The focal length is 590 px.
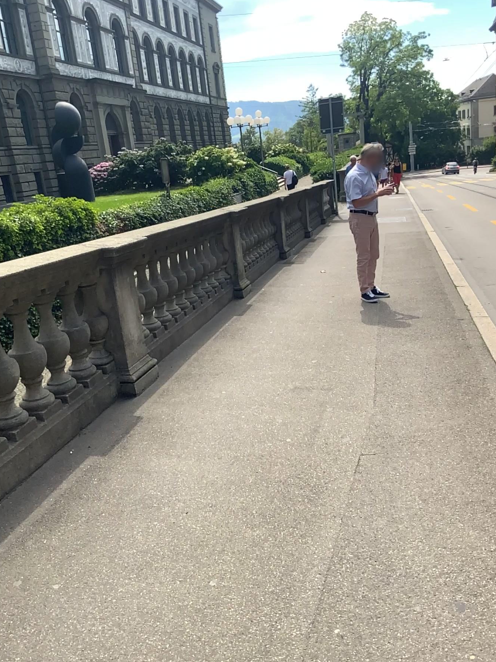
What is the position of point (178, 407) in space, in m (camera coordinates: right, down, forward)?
(-0.45, 0.50, 3.87)

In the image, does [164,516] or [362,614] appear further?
[164,516]

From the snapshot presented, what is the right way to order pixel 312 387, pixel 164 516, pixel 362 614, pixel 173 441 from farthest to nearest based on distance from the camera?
pixel 312 387 > pixel 173 441 > pixel 164 516 > pixel 362 614

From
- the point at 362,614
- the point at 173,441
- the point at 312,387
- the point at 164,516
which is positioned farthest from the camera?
the point at 312,387

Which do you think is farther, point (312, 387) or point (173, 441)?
point (312, 387)

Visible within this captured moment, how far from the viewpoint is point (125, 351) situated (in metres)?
4.12

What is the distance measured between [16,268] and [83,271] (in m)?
0.68

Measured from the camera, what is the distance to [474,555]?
2.25m

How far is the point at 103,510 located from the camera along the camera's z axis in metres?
2.73

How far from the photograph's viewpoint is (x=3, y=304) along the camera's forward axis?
9.44ft

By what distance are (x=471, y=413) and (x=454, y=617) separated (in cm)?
168

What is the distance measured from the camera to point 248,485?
9.46 feet

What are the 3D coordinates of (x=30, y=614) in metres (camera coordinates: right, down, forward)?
(-0.77, 1.00, 2.11)

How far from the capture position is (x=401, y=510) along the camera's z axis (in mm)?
2592

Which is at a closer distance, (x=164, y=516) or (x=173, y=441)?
(x=164, y=516)

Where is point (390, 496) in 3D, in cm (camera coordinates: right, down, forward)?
(64, 75, 271)

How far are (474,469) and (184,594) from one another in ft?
4.96

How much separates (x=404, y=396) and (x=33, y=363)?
2.27 metres

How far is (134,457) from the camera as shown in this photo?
3221 mm

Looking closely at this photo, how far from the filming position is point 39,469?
3.11 m

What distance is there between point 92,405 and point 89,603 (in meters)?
1.76

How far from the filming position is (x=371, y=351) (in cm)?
477

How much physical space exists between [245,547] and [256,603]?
32 centimetres
